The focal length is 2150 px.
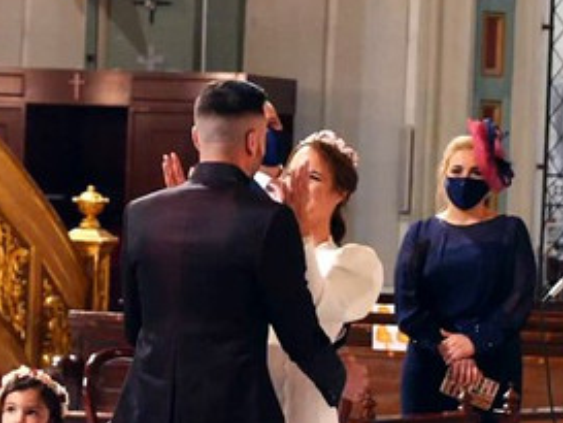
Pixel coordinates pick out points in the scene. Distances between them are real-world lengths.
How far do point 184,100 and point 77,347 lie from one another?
4442 mm

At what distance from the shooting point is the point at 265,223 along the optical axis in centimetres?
536

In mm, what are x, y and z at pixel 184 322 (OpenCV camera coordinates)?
(-245, 282, 5440)

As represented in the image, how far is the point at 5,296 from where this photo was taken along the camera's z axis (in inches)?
460

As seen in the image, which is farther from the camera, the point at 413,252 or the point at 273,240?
the point at 413,252

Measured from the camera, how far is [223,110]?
17.6 ft

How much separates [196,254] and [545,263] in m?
11.9

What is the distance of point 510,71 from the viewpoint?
669 inches

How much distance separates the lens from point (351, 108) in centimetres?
1665

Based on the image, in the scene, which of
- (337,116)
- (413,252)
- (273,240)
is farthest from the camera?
(337,116)

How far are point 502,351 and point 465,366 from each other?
0.70 ft

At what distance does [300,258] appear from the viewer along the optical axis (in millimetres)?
5431

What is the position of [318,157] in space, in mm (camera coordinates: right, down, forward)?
(110, -159, 6361)

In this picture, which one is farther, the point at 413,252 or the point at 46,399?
the point at 413,252

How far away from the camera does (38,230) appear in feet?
38.9

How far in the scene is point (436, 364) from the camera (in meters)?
7.57

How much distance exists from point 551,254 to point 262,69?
110 inches

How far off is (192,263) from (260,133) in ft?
1.22

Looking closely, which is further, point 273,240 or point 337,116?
point 337,116

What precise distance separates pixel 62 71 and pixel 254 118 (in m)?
10.2

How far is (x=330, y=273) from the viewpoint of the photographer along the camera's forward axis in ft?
20.2

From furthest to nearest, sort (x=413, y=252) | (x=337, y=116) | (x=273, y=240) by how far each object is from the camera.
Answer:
(x=337, y=116), (x=413, y=252), (x=273, y=240)

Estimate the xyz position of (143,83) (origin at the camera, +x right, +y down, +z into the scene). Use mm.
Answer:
(-984, -910, 15291)
